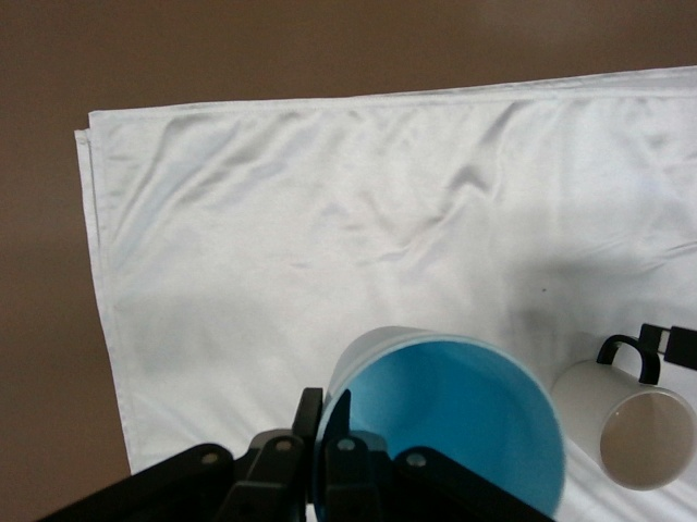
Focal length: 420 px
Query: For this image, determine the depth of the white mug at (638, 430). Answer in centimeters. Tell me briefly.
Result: About 40.3 centimeters from the camera.
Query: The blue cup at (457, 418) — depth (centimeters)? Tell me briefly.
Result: 19.0 centimeters.
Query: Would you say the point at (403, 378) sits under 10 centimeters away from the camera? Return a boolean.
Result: false
